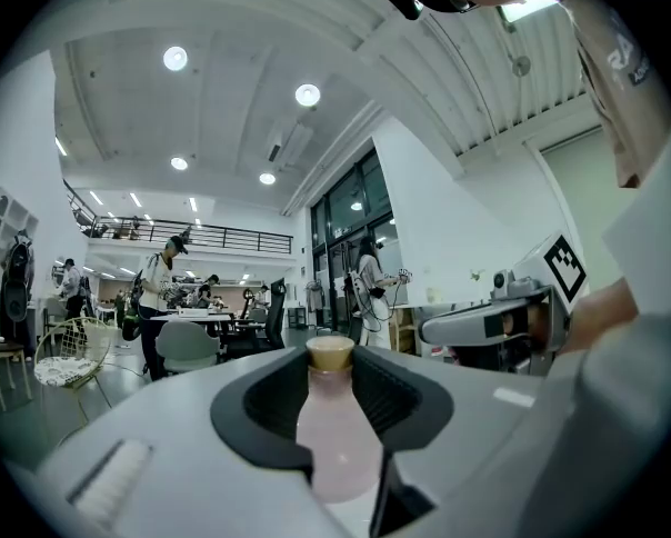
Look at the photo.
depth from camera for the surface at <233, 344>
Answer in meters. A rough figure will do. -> Depth: 1.54 meters.
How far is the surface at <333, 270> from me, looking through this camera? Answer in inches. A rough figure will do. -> I'd estimate 195 inches.
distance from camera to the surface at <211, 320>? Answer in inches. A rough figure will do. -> Roughly 48 inches from the viewpoint.
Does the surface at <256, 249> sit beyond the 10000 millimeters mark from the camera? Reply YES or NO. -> NO
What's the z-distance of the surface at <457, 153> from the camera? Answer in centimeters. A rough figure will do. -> It's 185 centimeters away.
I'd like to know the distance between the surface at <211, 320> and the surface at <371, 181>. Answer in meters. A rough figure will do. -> It's about 4.31 meters.
